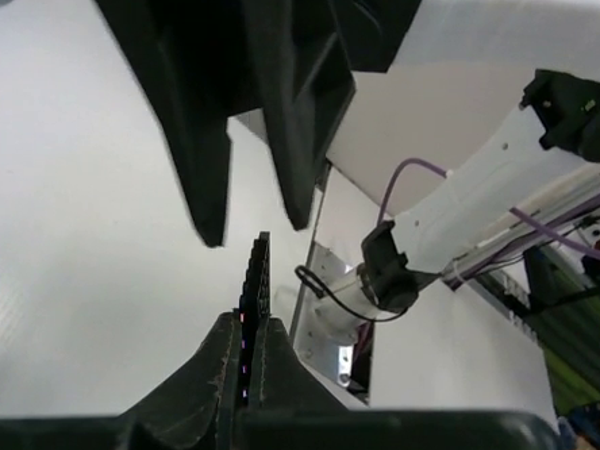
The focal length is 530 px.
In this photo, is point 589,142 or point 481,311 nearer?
point 589,142

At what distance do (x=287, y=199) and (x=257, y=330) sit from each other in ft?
0.160

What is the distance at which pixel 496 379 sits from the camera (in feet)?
3.012

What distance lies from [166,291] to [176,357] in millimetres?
72

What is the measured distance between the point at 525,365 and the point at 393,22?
2.975 ft

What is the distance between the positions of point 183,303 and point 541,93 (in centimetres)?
38.3

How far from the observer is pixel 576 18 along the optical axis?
1.117 feet

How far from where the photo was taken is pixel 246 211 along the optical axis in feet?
2.296

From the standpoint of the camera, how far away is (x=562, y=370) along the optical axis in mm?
3209

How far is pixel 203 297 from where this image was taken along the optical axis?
567mm

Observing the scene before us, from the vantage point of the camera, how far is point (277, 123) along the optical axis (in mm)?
165

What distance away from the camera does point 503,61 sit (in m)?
0.356

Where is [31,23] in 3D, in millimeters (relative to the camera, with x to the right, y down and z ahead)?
(-315, -236, 620)

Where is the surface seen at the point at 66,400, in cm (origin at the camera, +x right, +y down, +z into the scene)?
(-18.8, 14.1, 40.8)

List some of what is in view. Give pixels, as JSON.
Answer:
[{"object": "lego", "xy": [242, 343]}]

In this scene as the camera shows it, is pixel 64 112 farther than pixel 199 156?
Yes

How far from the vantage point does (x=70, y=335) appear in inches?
17.33

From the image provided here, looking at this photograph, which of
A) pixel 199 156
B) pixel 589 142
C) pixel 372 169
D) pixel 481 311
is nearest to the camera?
pixel 199 156
